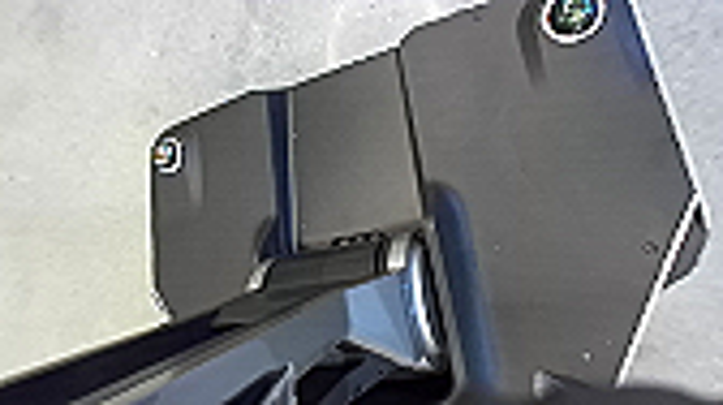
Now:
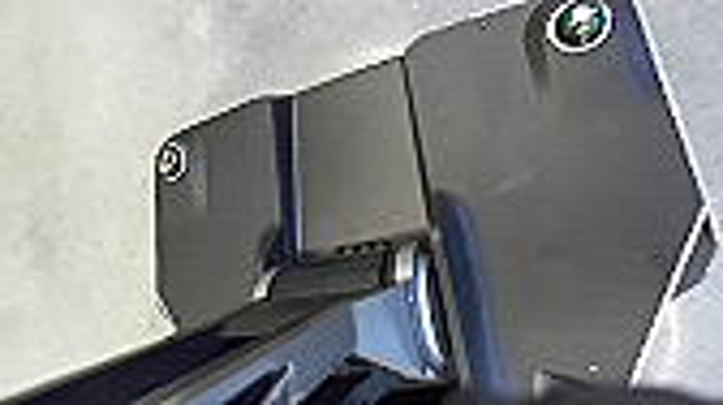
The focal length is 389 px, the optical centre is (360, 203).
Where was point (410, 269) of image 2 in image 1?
[405, 259]
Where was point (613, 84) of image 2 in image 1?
[606, 73]
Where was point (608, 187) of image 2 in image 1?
[601, 176]
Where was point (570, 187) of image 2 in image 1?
[563, 176]
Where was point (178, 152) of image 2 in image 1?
[174, 145]
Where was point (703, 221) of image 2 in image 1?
[695, 208]
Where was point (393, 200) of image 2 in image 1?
[389, 191]
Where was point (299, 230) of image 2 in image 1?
[294, 222]
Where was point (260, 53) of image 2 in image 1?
[256, 46]
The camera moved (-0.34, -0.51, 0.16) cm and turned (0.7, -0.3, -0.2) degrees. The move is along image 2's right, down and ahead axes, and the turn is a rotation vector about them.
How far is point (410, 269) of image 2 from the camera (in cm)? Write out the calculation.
Same point in image 1: (405, 259)
Lens distortion: small
With the camera's turn undone = (405, 259) rotated by (-0.7, 0.3, 0.2) degrees = (407, 264)
Parallax in y = 264 - 269 = -5 px, too small to triangulate
Depth: about 33.0 cm
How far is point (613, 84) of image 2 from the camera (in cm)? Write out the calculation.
Same point in image 1: (606, 73)
Lens distortion: small
With the camera's turn undone = (606, 73) rotated by (-0.7, 0.3, 0.2) degrees = (608, 79)
Parallax in x = 608 - 613 = -5 px, too small to triangulate
Depth: about 36.6 cm
